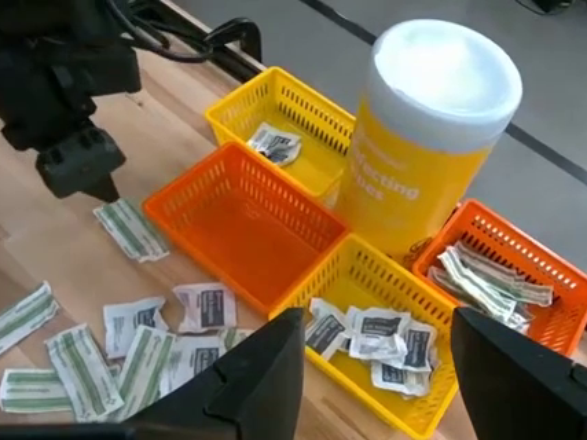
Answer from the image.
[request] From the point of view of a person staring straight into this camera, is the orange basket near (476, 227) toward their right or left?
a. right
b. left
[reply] b.
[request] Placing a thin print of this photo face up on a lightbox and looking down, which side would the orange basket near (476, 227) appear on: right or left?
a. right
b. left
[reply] a.
